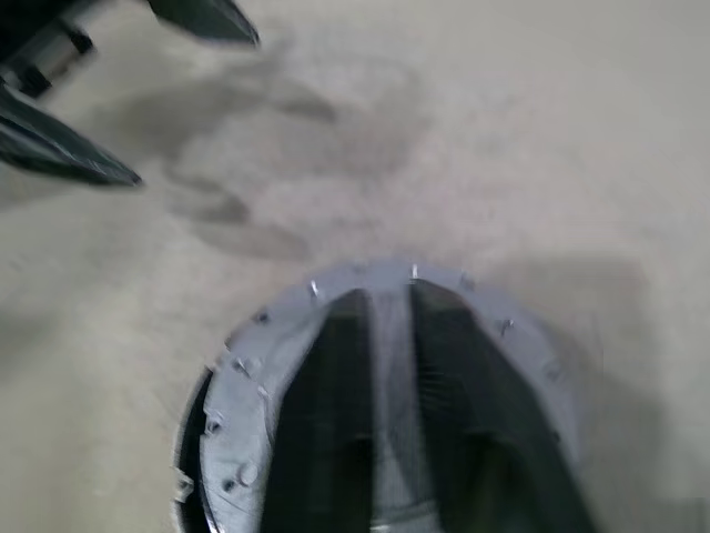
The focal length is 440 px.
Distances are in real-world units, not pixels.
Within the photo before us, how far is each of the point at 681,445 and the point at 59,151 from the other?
0.20 metres

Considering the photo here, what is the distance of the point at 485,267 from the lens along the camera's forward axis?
174 mm

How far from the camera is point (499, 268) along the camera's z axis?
0.17 m

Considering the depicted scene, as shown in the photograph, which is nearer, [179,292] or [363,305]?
[363,305]

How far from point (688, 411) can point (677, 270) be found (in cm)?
5.6

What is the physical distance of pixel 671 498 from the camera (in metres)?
0.12

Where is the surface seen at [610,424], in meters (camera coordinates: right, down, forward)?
(0.079, 0.048, 0.131)

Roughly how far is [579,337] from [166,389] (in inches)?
5.81

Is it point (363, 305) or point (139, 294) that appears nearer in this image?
point (363, 305)

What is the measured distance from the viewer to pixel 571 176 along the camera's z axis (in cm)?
19.7

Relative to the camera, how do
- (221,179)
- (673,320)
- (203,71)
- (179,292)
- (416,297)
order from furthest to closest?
(203,71) → (221,179) → (179,292) → (673,320) → (416,297)

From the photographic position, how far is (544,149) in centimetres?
21.1

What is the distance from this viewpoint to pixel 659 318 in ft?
0.49

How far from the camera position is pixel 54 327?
0.18 meters

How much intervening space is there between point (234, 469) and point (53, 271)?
6.33 inches

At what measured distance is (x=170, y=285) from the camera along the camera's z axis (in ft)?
0.62

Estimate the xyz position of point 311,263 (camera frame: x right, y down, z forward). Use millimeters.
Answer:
(-17, -1, 187)

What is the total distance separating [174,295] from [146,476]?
0.236 feet

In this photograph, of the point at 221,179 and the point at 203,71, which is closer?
the point at 221,179

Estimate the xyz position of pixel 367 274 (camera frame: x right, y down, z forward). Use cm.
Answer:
(0.5, 0.2, 11.9)

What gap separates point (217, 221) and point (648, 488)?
0.19m

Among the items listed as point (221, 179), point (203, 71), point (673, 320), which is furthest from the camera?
point (203, 71)

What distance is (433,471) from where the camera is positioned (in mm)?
67
